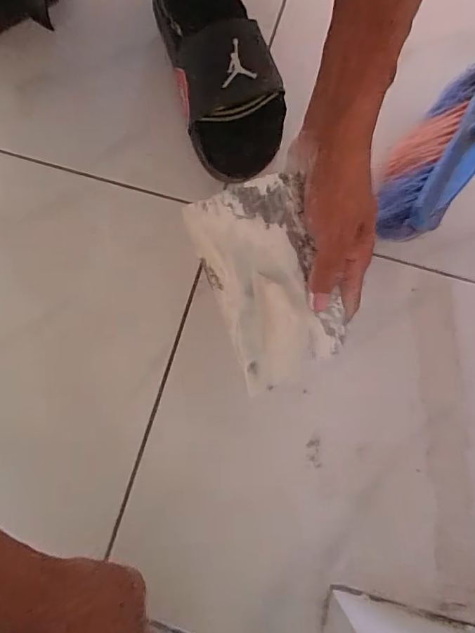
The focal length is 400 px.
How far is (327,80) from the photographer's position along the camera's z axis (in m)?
0.281

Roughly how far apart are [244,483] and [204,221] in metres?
0.313

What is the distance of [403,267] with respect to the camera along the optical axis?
0.434 meters

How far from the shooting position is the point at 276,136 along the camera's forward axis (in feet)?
1.442

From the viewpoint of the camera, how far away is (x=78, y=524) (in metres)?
0.421

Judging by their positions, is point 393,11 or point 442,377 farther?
point 442,377

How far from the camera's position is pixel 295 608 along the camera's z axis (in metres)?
0.380

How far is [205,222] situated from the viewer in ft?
0.870

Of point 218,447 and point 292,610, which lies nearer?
point 292,610

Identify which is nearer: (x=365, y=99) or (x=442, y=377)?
(x=365, y=99)

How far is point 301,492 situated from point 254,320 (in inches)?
8.89

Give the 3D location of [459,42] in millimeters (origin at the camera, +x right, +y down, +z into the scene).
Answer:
(308, -381, 559)

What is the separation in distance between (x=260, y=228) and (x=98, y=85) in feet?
1.205

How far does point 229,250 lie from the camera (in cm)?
27.3

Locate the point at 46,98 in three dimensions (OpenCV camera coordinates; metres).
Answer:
(-0.234, -0.267, 0.492)

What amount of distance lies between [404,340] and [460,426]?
0.101 m

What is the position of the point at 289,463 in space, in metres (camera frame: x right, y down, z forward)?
(0.055, 0.156, 0.427)

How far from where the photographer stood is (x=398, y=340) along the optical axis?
43.3cm

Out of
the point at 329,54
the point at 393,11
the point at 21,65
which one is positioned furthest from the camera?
the point at 21,65

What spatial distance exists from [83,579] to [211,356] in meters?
0.271

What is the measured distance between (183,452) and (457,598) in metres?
0.305

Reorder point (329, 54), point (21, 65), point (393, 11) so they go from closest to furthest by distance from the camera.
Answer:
point (393, 11) → point (329, 54) → point (21, 65)

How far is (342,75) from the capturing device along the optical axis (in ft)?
0.881
